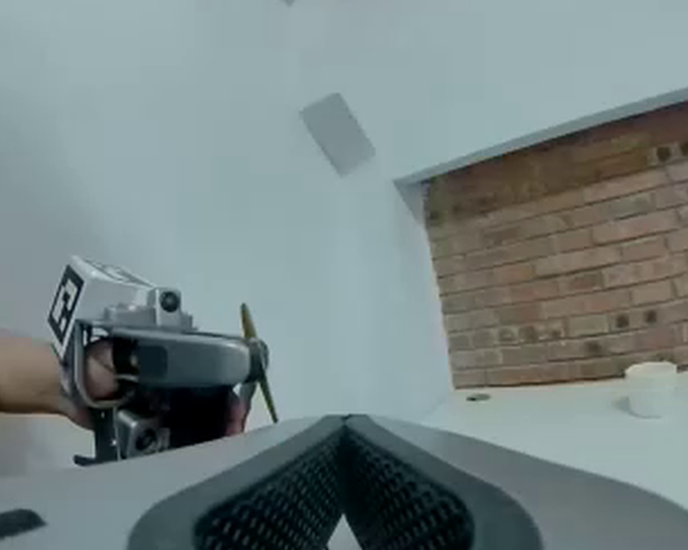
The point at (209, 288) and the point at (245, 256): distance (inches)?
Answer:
4 inches
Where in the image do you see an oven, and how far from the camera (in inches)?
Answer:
not in view
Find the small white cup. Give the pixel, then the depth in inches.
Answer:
(650, 390), 20 inches
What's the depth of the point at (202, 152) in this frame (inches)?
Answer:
27 inches
